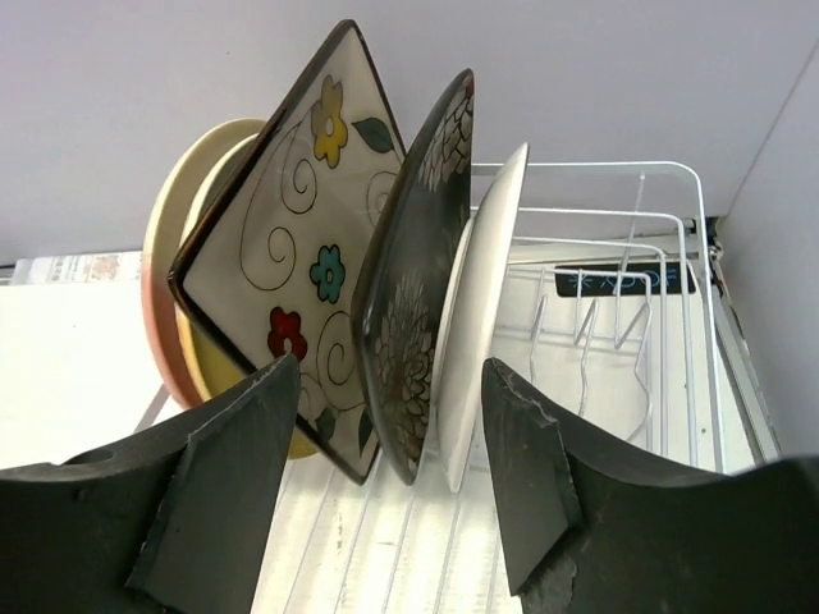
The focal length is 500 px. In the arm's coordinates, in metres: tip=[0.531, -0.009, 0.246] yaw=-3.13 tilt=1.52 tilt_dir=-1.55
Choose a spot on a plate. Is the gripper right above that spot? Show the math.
Plate: pixel (265, 269)
Where the gripper would land: (451, 541)
Offset right in the image ~ -0.071 m
Offset up in the image ~ 0.085 m
Image right, in the arm's axes = (cos(yaw), sin(yaw)) = (cos(-3.13), sin(-3.13)) = (-1.000, -0.012)
Image up, in the arm's axes = (-sin(yaw), cos(yaw)) = (0.012, -1.000)
Move = offset right * image right + offset up * image up = -0.071 * (-1.000, -0.012) + 0.085 * (0.012, -1.000) = (0.072, -0.084) m
New position = tip + move = (0.531, -0.009) + (0.072, -0.084) = (0.603, -0.093) m
Length of the move = sqrt(0.072**2 + (-0.084)**2) = 0.111 m
Lined up (within 0.02 m)? 0.111 >= 0.02, so no
